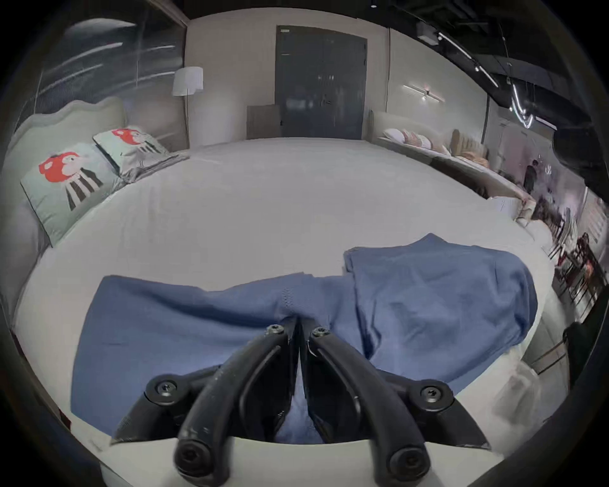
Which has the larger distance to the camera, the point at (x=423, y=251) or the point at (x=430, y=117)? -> The point at (x=430, y=117).
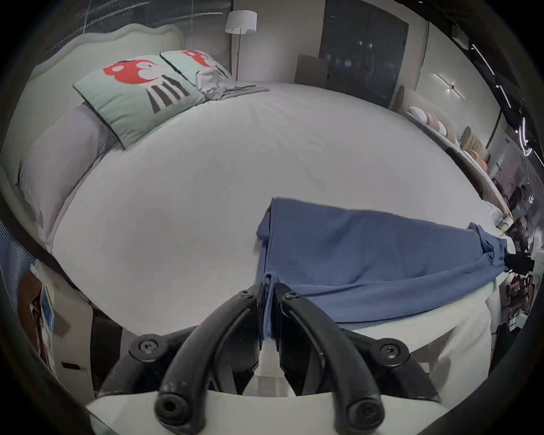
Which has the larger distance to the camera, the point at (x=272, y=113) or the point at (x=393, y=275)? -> The point at (x=272, y=113).
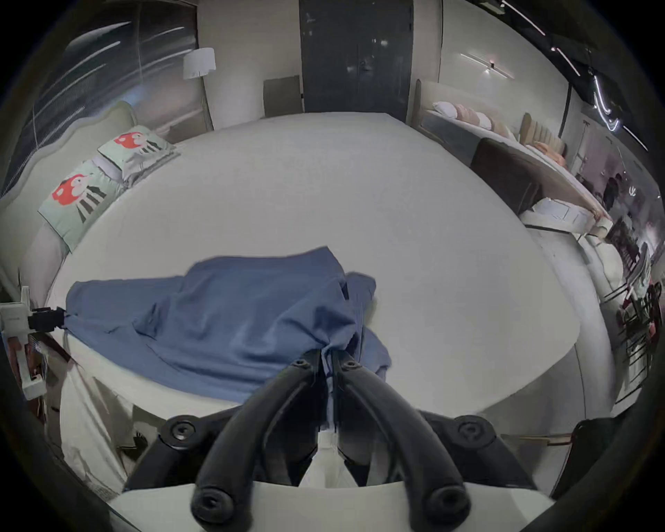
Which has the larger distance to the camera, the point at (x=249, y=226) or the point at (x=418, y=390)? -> The point at (x=249, y=226).
